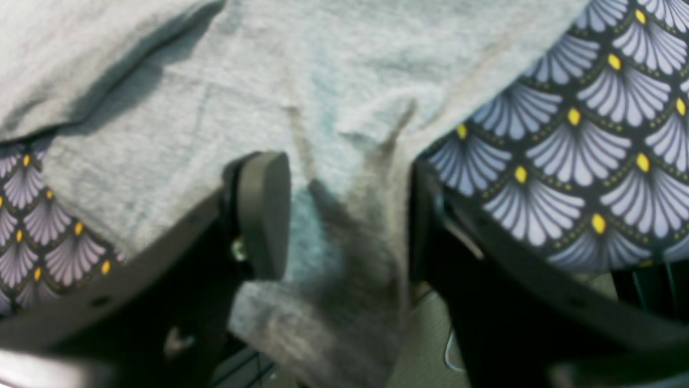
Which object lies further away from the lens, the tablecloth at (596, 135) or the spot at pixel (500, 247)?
the tablecloth at (596, 135)
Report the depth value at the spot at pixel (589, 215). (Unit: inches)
4.0 inches
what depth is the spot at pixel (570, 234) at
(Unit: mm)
103 millimetres
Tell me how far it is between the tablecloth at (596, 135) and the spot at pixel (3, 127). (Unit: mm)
262 millimetres
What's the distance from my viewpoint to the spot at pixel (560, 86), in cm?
11.4 centimetres
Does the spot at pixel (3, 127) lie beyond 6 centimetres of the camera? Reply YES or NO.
YES
